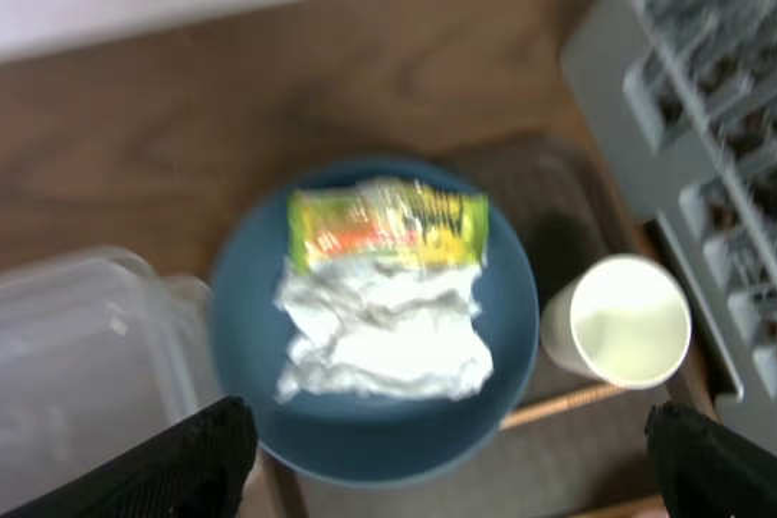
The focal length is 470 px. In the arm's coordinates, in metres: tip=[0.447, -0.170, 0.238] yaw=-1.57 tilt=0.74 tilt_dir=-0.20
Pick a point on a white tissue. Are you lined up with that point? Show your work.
White tissue: at (387, 343)
Where the gripper would land if it went straight down: (386, 396)
Error right in the picture ≈ -0.002 m
Error up in the picture ≈ 0.034 m
Picture right, in the arm's axes = (cos(yaw), sin(yaw)) = (cos(-1.57), sin(-1.57)) = (0.001, -1.000)
Picture up, in the arm's axes = (-sin(yaw), cos(yaw)) = (1.000, 0.001)
Move = error right × picture right + error up × picture up = -0.002 × (0.001, -1.000) + 0.034 × (1.000, 0.001) = (0.034, 0.002) m
New position = tip + move = (0.447, -0.170) + (0.034, 0.002) = (0.481, -0.168) m
Length of the move = √(0.034² + 0.002²) = 0.034 m
Lined up (within 0.02 m)? 0.034 ≥ 0.02, so no
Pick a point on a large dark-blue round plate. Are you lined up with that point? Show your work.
Large dark-blue round plate: at (363, 441)
Where the gripper would land if it went straight down: (386, 396)
Error right in the picture ≈ -0.014 m
Error up in the picture ≈ -0.028 m
Picture right, in the arm's axes = (cos(yaw), sin(yaw)) = (cos(-1.57), sin(-1.57)) = (0.001, -1.000)
Picture up, in the arm's axes = (-sin(yaw), cos(yaw)) = (1.000, 0.001)
Move = error right × picture right + error up × picture up = -0.014 × (0.001, -1.000) + (-0.028) × (1.000, 0.001) = (-0.028, 0.014) m
New position = tip + move = (0.447, -0.170) + (-0.028, 0.014) = (0.419, -0.156) m
Length of the move = √((-0.028)² + 0.014²) = 0.031 m
Lined up (within 0.02 m)? 0.031 ≥ 0.02, so no
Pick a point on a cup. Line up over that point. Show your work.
Cup: at (615, 321)
Where the gripper would land if it went straight down: (386, 396)
Error right in the picture ≈ 0.146 m
Error up in the picture ≈ 0.050 m
Picture right, in the arm's axes = (cos(yaw), sin(yaw)) = (cos(-1.57), sin(-1.57)) = (0.001, -1.000)
Picture up, in the arm's axes = (-sin(yaw), cos(yaw)) = (1.000, 0.001)
Move = error right × picture right + error up × picture up = 0.146 × (0.001, -1.000) + 0.050 × (1.000, 0.001) = (0.050, -0.146) m
New position = tip + move = (0.447, -0.170) + (0.050, -0.146) = (0.497, -0.316) m
Length of the move = √(0.050² + (-0.146)²) = 0.154 m
Lined up before moving (within 0.02 m)? 0.154 ≥ 0.02, so no
